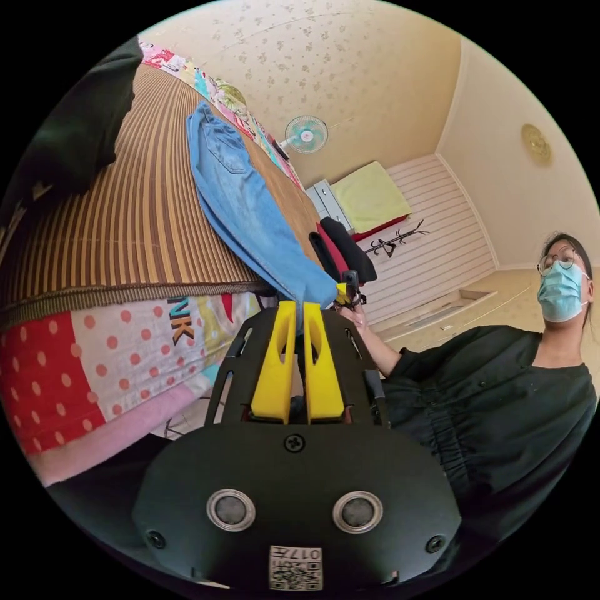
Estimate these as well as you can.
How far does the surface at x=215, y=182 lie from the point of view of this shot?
0.26 metres
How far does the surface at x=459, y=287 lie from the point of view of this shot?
2.28 metres
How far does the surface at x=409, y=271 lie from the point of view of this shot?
2.57 metres
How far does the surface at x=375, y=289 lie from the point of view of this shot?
2.85 metres
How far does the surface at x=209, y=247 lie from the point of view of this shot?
0.22 metres
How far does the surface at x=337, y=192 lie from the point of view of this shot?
2.38 metres
